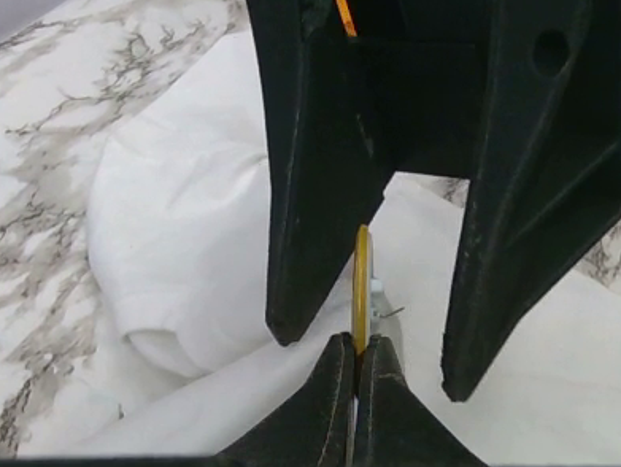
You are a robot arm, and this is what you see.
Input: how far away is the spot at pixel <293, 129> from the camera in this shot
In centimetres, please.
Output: Looks like 17.2 centimetres.
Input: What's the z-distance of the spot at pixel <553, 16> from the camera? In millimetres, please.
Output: It's 127 millimetres away.
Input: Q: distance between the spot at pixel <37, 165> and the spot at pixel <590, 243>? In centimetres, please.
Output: Roughly 40.2 centimetres.
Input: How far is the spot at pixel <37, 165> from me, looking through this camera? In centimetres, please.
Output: It's about 46.3 centimetres away.
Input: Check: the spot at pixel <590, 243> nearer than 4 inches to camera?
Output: No.
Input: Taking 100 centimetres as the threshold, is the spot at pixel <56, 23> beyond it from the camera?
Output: No.
